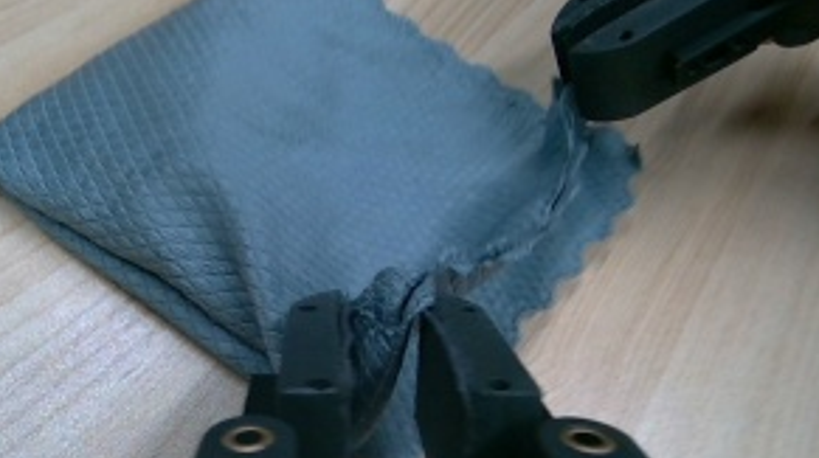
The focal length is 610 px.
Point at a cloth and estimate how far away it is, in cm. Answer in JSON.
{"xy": [288, 141], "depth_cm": 14.7}
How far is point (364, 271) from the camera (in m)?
0.126
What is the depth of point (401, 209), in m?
0.143
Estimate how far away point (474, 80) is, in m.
0.174
